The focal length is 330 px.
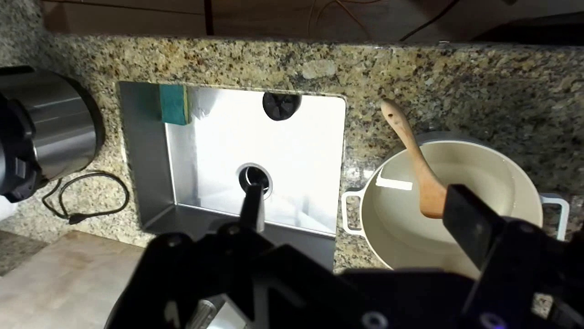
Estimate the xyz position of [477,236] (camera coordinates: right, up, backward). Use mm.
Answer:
(73, -29, -134)

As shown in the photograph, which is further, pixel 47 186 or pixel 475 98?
pixel 47 186

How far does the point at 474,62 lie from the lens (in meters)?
0.506

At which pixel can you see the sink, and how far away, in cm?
(146,164), 86.6 cm

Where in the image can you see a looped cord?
(79,218)

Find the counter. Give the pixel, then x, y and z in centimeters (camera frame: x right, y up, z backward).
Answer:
[251,63], at (-7.8, 18.7, -61.8)

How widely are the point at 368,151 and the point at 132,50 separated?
522 mm

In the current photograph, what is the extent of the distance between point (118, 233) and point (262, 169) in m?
0.432

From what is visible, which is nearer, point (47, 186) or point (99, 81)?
point (99, 81)

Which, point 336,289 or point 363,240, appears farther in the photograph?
point 363,240

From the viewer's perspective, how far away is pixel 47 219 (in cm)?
98.7

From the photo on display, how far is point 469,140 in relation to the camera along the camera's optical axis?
18.24 inches

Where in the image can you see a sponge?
(172, 107)

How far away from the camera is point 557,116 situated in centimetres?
49.5

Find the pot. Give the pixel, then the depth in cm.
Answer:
(527, 197), 46.2 cm

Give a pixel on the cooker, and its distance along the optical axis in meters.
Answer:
[69, 124], 0.704 meters

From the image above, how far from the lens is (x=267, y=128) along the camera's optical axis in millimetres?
833

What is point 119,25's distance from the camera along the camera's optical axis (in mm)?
1005

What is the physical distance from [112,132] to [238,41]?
0.399 meters

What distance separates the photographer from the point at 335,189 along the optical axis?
2.721 ft

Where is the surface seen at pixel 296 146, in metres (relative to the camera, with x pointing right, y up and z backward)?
(0.007, 0.046, -0.826)

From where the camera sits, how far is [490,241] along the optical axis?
4.99 inches

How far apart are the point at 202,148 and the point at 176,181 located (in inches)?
5.70
